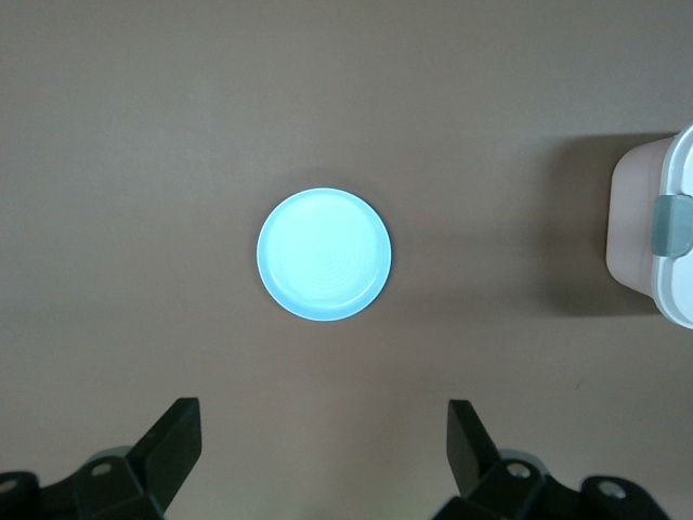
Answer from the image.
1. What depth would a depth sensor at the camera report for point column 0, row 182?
Close to 0.581 metres.
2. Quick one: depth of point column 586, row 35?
0.549 metres from the camera.
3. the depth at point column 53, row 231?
Approximately 0.593 metres.
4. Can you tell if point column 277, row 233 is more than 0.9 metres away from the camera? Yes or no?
No
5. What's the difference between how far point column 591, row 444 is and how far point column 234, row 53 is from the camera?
Something like 0.099 metres.
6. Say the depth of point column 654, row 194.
It's about 0.464 metres away.
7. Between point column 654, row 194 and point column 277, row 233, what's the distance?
It comes to 0.460 metres.
